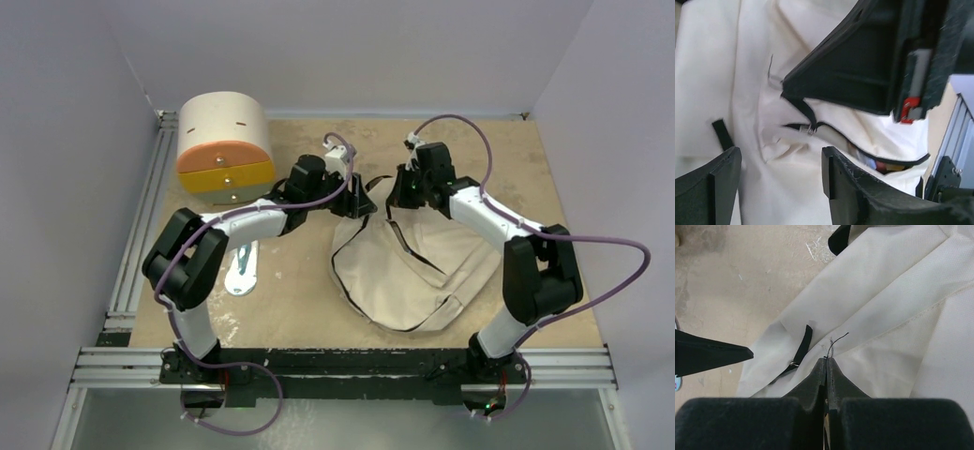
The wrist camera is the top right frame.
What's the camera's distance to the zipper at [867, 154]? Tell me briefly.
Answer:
I'd estimate 0.259 metres.
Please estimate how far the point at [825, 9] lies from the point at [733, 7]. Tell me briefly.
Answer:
The distance is about 0.105 metres.
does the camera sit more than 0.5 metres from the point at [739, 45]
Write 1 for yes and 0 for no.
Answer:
0
